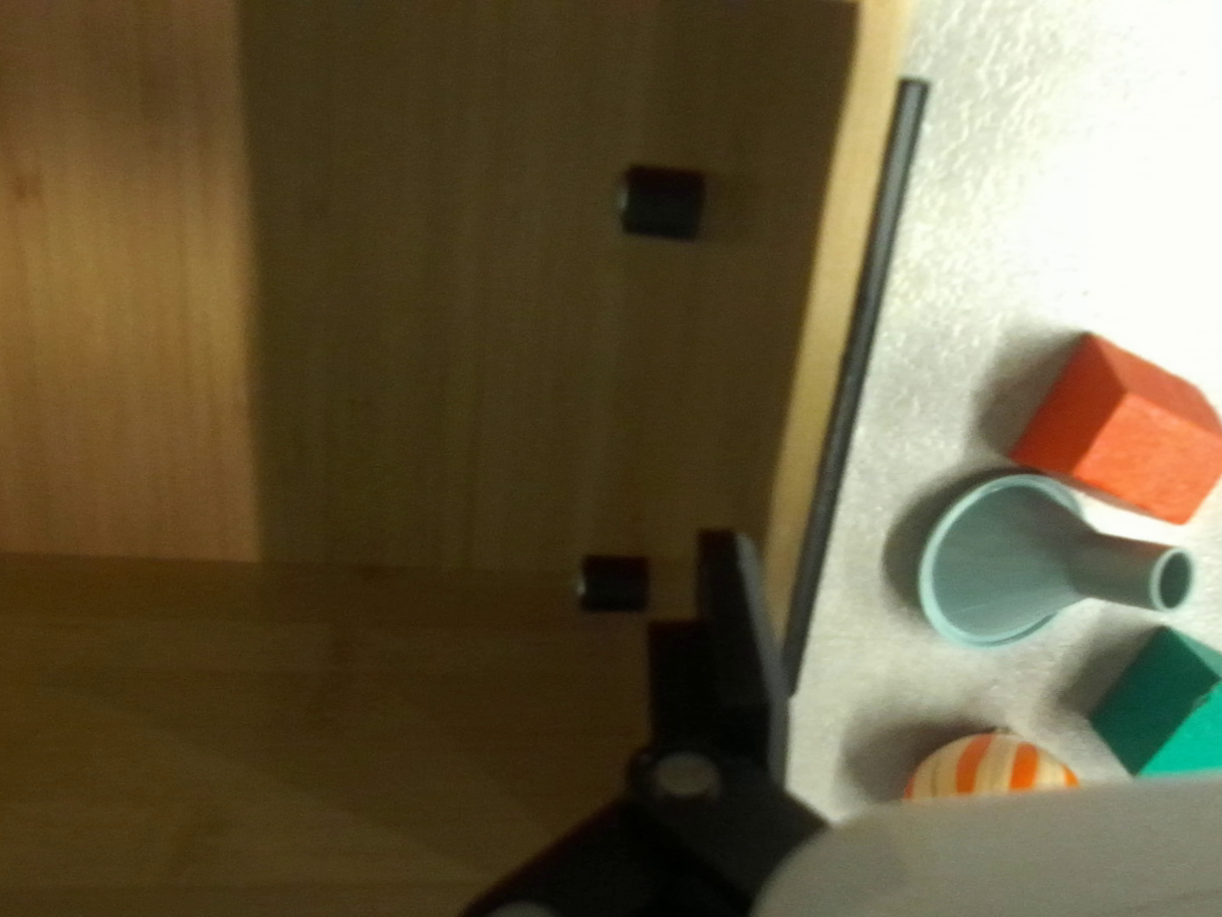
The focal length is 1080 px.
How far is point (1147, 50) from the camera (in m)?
0.262
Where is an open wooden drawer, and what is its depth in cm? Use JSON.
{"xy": [408, 401], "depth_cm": 25.6}
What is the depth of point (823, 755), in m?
0.345
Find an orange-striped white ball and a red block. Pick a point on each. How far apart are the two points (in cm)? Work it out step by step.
Orange-striped white ball: at (989, 767), depth ≈ 31.3 cm
Red block: at (1127, 428), depth ≈ 27.0 cm
Difference in the image plane ≈ 9.6 cm
Depth difference = 31.3 - 27.0 = 4.3 cm
Straight-line distance = √(difference in the image plane² + depth difference²) = √(9.6² + 4.3²) = 10.5 cm
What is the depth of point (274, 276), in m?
0.241
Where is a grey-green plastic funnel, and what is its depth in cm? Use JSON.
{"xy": [989, 562], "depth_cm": 30.7}
